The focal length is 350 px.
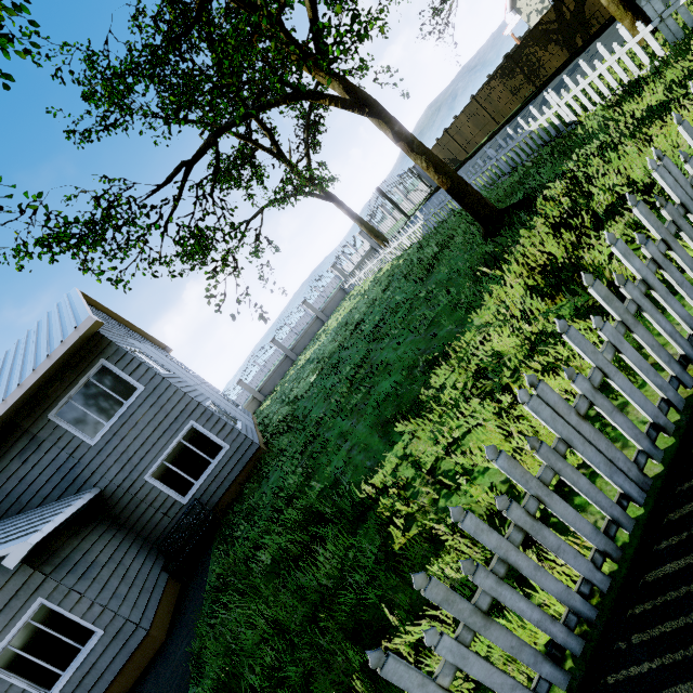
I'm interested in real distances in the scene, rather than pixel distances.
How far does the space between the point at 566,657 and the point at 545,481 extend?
3.26 ft

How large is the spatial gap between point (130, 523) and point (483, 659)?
11.0 meters

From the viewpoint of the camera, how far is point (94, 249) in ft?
17.6

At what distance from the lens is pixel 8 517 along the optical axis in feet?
29.3

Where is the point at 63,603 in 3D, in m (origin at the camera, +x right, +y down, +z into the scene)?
(-5.49, 4.99, 6.72)

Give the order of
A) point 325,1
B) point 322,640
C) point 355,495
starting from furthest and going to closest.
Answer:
point 325,1 → point 355,495 → point 322,640

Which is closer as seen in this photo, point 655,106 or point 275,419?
point 655,106

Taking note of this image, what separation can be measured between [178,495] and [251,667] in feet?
23.3

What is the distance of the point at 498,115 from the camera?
20406mm

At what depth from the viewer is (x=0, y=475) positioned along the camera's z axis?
8.96 metres

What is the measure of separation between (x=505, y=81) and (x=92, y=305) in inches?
928

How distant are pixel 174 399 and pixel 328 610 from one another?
828 centimetres

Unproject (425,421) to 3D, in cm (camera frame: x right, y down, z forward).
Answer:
(101, 97, 445)

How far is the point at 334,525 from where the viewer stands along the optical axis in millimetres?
4547

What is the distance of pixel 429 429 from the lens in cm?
442

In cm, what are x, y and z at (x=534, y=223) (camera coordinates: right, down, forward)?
(320, -209, 591)

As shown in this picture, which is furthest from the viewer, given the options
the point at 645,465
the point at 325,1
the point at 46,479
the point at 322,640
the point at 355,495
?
the point at 325,1

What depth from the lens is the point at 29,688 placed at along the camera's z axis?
646cm

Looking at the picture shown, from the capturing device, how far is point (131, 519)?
9.71 meters

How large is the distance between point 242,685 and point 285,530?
6.39ft

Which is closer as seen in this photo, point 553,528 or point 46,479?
point 553,528

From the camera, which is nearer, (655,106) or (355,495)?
(355,495)

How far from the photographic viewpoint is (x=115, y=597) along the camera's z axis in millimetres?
7297
